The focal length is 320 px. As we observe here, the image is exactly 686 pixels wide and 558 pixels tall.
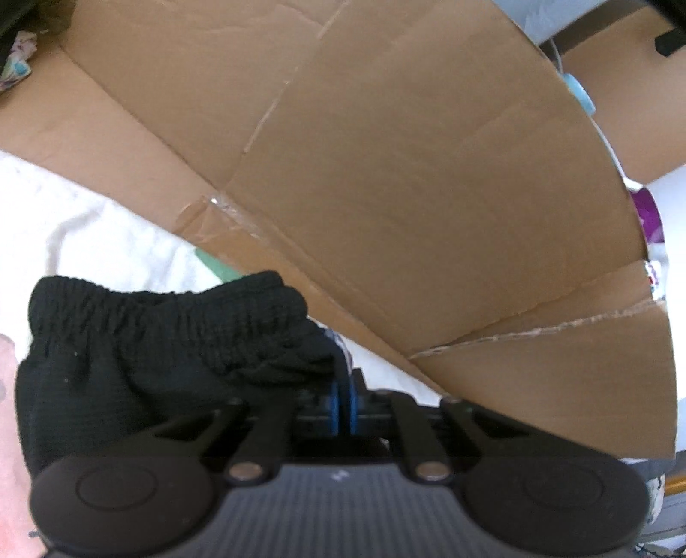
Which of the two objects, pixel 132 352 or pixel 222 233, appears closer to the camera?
pixel 132 352

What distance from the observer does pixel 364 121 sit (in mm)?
145

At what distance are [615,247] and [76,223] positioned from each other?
0.30m

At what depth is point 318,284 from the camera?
0.814 feet

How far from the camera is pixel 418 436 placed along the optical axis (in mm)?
70

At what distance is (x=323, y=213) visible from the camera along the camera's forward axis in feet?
0.66

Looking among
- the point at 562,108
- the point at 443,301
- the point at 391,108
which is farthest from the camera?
the point at 443,301

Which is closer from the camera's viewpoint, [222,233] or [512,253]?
[512,253]

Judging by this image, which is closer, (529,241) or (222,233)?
(529,241)

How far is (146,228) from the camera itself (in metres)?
0.17

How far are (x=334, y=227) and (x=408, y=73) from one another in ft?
0.37

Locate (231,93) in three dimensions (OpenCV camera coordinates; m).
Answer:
(-0.070, -0.127, 0.160)

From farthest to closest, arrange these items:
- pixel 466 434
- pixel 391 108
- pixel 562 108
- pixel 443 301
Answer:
pixel 443 301, pixel 391 108, pixel 562 108, pixel 466 434

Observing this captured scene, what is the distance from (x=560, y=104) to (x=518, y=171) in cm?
4.1

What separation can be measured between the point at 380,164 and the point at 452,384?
0.605 feet

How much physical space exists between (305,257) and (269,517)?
20.4cm

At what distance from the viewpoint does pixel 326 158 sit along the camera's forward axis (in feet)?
0.56

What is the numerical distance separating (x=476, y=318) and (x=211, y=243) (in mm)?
192

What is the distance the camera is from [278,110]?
6.27 inches

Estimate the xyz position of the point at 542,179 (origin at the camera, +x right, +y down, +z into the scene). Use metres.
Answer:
(0.096, -0.057, 0.125)

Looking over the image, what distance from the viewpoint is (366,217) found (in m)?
0.19

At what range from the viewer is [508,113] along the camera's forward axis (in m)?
0.11

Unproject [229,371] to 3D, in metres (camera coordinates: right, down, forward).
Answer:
(-0.050, 0.032, 0.130)
